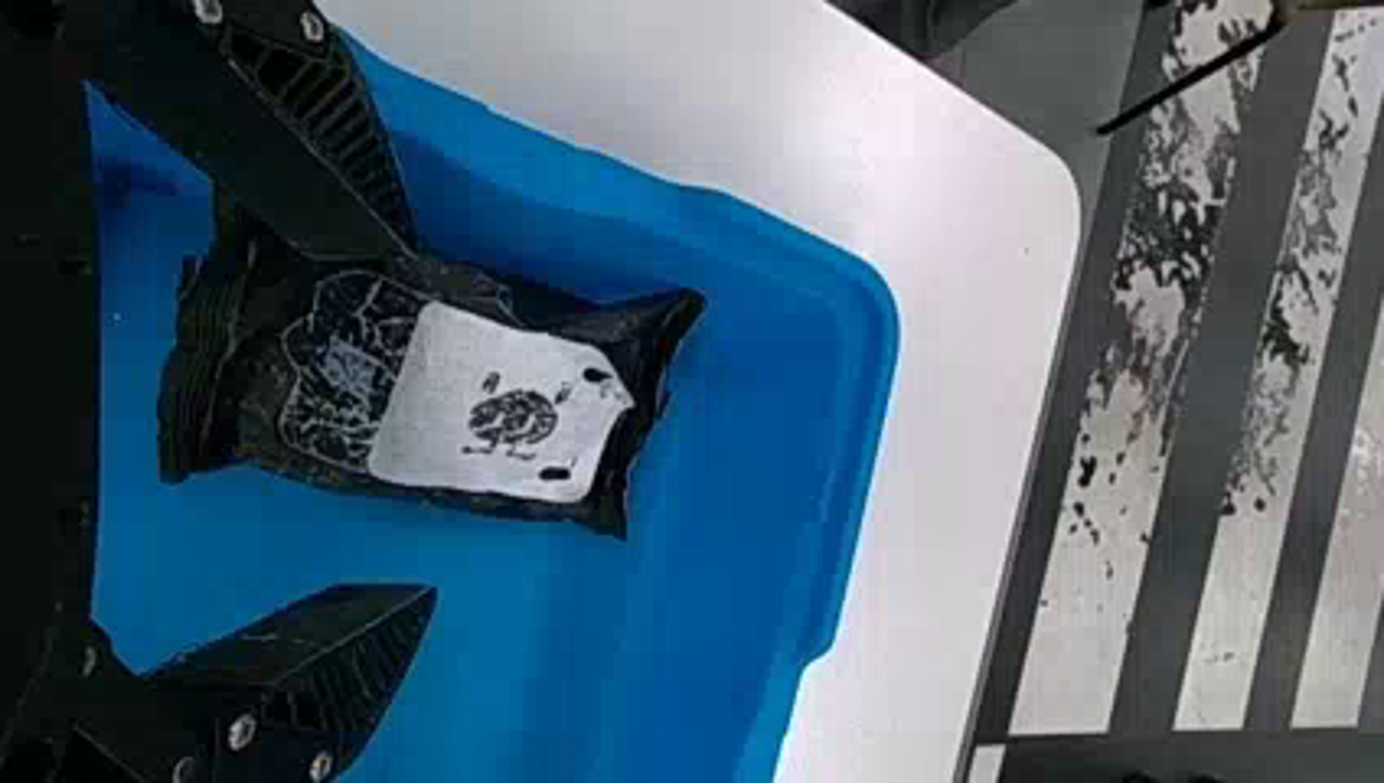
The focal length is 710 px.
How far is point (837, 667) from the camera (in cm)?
31.5
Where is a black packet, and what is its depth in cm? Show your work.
Position in the image: (409, 380)
Edge pixels: (401, 496), (449, 262)
Span in the image = √((449 - 401)² + (496 - 262)²) = 239 px
Physical span ≈ 6.6 cm
Distance = focal length × physical span / span in the image = 710 × 6.6 / 239 = 19.6 cm
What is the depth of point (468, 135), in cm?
16.3
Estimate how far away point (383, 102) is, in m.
0.156
